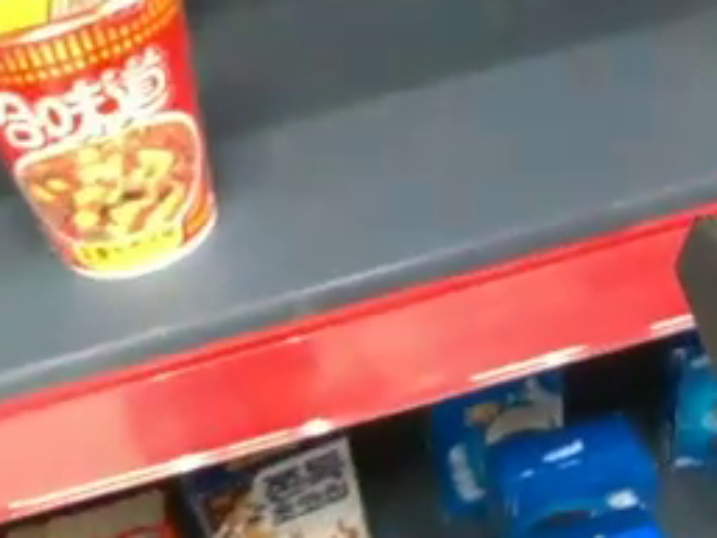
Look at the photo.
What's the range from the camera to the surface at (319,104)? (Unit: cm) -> 42.5 cm, roughly.
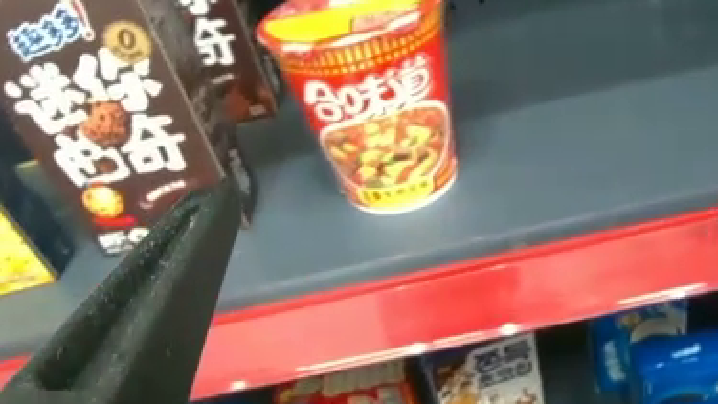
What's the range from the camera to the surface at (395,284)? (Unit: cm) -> 30.8 cm, roughly.
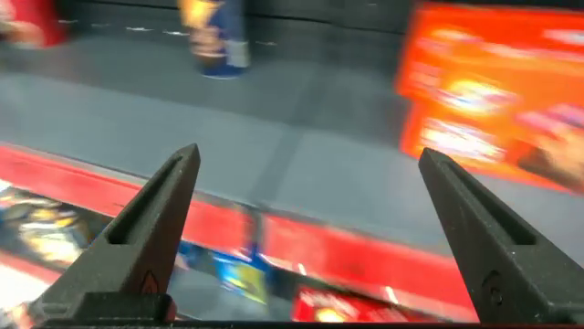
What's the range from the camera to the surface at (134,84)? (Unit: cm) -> 41.4 cm, roughly.
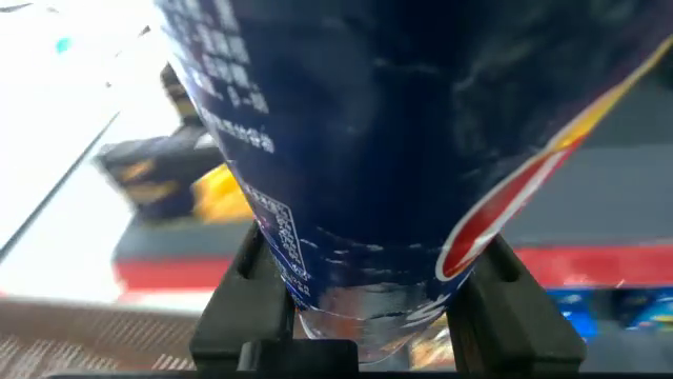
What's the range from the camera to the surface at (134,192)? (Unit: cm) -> 36.3 cm, roughly.
